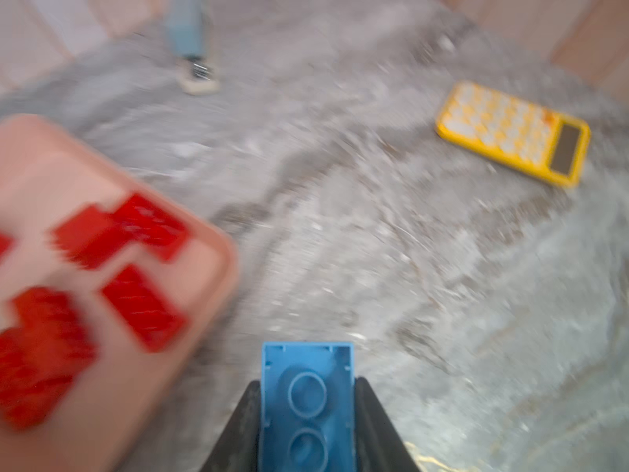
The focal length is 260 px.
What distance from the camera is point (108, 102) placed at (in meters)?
0.312

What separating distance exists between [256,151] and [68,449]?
10.89 inches

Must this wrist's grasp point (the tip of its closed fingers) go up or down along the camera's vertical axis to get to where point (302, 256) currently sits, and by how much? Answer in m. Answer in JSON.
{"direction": "up", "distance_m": 0.035}

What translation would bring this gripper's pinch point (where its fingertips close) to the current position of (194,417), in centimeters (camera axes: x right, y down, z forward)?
(-8.5, 7.3, 9.7)

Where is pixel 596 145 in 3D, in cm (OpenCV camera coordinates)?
(32.1, -9.6, 31.4)

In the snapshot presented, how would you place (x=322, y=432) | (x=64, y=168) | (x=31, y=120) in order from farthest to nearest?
(x=64, y=168)
(x=31, y=120)
(x=322, y=432)

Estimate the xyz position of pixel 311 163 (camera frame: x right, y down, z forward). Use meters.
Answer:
(-0.004, -0.072, 0.287)

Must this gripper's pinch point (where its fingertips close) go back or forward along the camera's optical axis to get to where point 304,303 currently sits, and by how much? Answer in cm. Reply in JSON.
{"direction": "forward", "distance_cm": 13.4}

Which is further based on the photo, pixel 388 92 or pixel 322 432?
pixel 388 92

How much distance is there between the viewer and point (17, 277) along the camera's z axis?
22.2cm

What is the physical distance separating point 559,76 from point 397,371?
417 millimetres

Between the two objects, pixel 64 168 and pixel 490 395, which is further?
pixel 64 168

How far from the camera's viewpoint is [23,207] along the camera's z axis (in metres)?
0.249

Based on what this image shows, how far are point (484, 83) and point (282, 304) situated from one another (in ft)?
1.189

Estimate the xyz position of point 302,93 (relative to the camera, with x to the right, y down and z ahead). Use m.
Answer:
(-0.016, -0.162, 0.329)

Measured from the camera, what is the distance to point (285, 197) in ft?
0.880

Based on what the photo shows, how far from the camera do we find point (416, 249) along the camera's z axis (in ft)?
0.824

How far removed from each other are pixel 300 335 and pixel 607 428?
238mm

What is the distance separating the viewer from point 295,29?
38.0cm

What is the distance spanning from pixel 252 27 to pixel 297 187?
0.853ft

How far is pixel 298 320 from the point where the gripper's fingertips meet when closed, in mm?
129

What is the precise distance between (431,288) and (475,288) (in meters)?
0.040

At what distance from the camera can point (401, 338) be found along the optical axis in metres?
0.219

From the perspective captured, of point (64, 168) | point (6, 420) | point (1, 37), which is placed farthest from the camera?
point (1, 37)

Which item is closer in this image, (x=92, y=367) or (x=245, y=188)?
(x=92, y=367)

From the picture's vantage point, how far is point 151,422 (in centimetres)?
18.7

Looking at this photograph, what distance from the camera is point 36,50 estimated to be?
335mm
